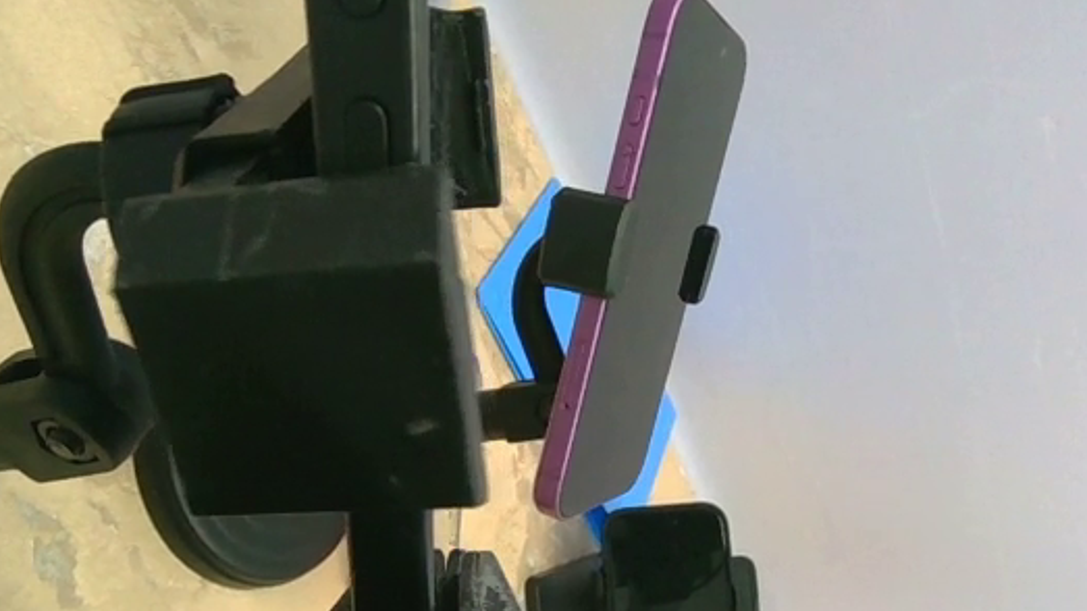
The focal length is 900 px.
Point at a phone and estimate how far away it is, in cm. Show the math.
Position in the image: (682, 100)
Edge pixels: (576, 515), (707, 3)
Size in pixels = √((707 - 576)² + (515 - 3)²) = 528 px
Actual size ≈ 14.4 cm
Depth = focal length × actual size / size in pixels = 900 × 14.4 / 528 = 24.5 cm
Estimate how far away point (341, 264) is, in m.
0.068
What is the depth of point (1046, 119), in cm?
53.1
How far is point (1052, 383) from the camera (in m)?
0.649
